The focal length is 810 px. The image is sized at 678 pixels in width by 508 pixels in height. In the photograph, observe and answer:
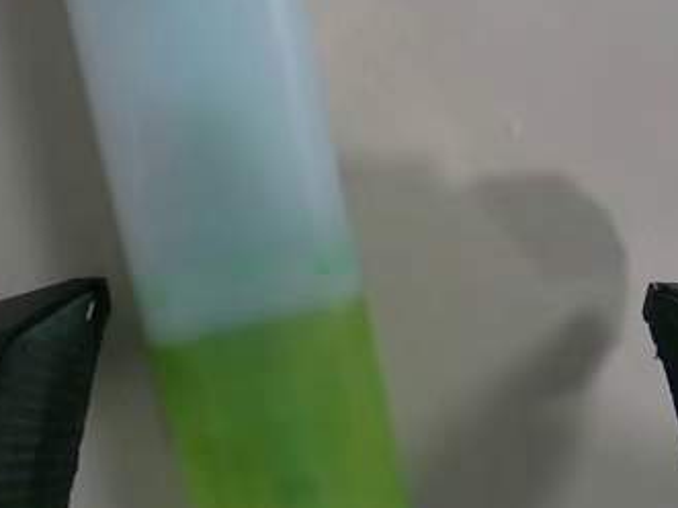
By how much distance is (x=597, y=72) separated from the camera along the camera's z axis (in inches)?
4.21

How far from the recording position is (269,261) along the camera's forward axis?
0.09 m

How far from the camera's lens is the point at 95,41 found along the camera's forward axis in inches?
3.50

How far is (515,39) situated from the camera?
106mm

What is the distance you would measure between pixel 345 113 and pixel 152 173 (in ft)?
0.09

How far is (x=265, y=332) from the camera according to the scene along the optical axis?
90 mm

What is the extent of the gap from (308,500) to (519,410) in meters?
0.03

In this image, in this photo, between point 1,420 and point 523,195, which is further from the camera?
point 523,195

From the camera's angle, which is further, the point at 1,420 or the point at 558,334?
the point at 558,334

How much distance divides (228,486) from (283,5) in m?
0.06

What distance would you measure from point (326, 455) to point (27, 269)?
0.04 meters

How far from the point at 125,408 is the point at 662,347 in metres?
0.07

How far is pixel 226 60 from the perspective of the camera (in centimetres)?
8.8

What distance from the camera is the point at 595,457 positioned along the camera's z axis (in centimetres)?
11.1

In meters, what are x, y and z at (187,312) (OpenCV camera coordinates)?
(-0.017, 0.007, 0.090)

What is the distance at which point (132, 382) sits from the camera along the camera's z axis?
4.10 inches

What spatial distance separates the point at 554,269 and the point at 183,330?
1.99 inches

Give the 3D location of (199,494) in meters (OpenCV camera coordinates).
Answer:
(-0.016, 0.028, 0.094)

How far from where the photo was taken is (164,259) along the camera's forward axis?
0.09 m

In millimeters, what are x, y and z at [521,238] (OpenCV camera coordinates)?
(24, -2, 109)
